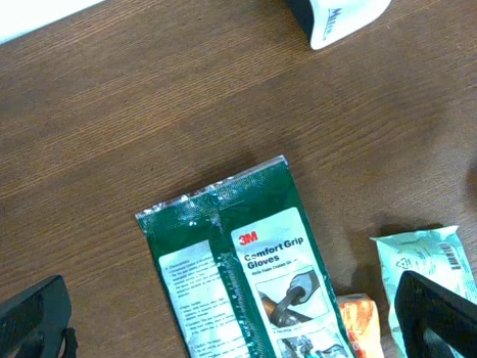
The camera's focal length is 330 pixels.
1. Test item: indicate whether the pack at (248, 289) is located left or right of the gripper. Tell me briefly.
Easy: right.
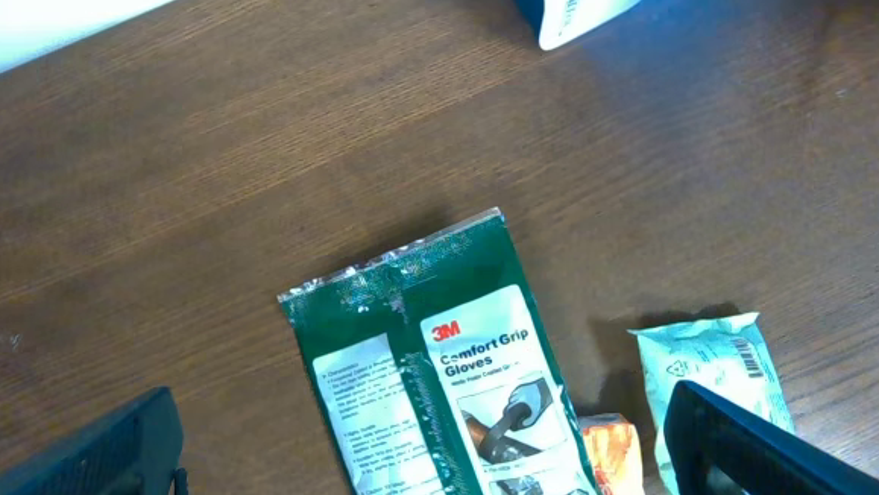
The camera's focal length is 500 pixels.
2. Test item: indicate whether the glove packet at (444, 401) is located left or right of the gripper. Tell me briefly.
Easy: right.
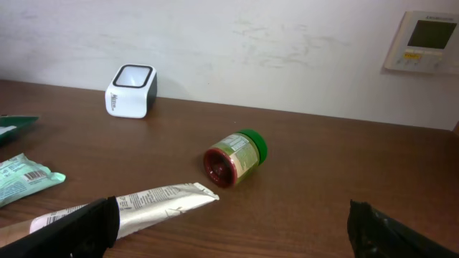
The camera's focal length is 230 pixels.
3. Test item: indicate whether the mint-green pouch at (27, 178) is located left or right of the gripper. Tell me briefly.
Easy: left.
